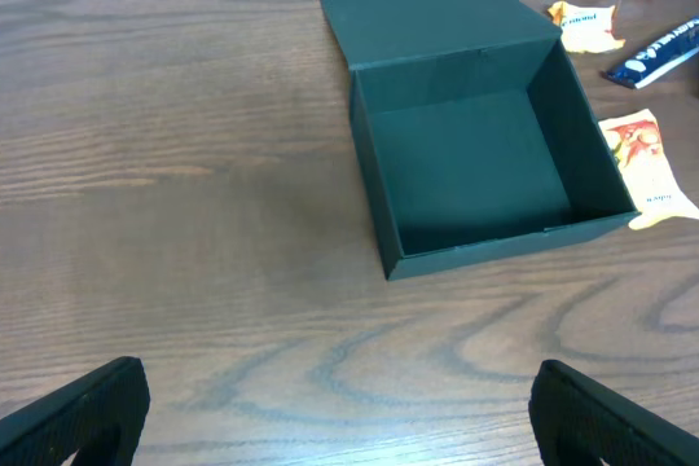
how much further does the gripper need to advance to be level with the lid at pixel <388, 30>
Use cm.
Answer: About 38.7 centimeters
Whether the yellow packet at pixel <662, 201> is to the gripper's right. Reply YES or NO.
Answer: YES
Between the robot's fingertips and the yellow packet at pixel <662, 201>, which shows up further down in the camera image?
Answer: The robot's fingertips
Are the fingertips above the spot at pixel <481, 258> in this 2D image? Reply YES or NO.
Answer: NO
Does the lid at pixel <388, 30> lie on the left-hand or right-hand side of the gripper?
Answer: Right
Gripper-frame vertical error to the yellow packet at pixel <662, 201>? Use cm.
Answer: 7.1 centimeters down
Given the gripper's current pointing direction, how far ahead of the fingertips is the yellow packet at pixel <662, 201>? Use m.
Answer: About 0.291 meters
